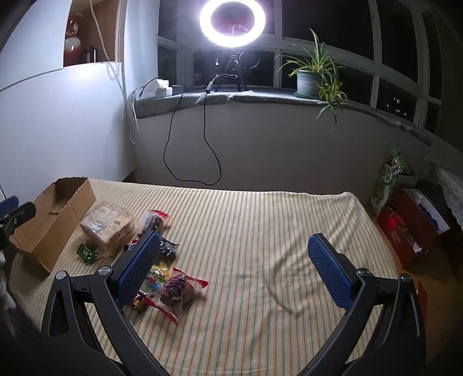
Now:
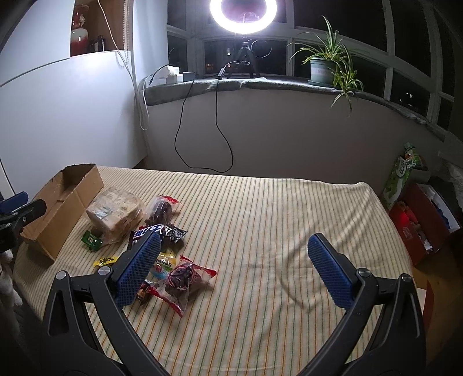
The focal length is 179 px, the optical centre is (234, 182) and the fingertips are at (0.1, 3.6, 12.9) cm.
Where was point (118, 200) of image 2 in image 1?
[111, 214]
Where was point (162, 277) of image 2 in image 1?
[157, 288]
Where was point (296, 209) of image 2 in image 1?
[282, 221]
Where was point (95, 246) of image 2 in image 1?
[90, 259]
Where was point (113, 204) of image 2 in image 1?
[107, 219]
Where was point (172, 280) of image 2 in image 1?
[167, 291]
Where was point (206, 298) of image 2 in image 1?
[199, 306]
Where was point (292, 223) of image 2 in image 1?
[278, 235]
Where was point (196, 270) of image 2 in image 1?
[189, 281]
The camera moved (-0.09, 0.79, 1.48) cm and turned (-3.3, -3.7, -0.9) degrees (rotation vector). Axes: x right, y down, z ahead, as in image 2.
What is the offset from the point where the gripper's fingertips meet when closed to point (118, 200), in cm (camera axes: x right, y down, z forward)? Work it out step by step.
In image 1: (111, 214)
Lens distortion: too large to triangulate
Estimated depth: about 26.5 cm
Right of the camera: about -20.3 cm
Down from the camera: about 3.0 cm
From the fingertips = (right, down, depth) - fingertips = (-20.3, 3.0, 26.5) - (0.1, 3.6, 12.9) = (-20.4, -0.6, 13.6) cm
Between the fingers? no
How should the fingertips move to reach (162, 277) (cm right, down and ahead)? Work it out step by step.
In image 1: (157, 288)
Lens distortion: too large to triangulate
Estimated depth: about 18.8 cm
Right of the camera: about -9.0 cm
Down from the camera: about 11.9 cm
From the fingertips = (right, down, depth) - fingertips = (-9.0, 11.9, 18.8) - (0.1, 3.6, 12.9) = (-9.1, 8.3, 5.9) cm
Between the fingers? no
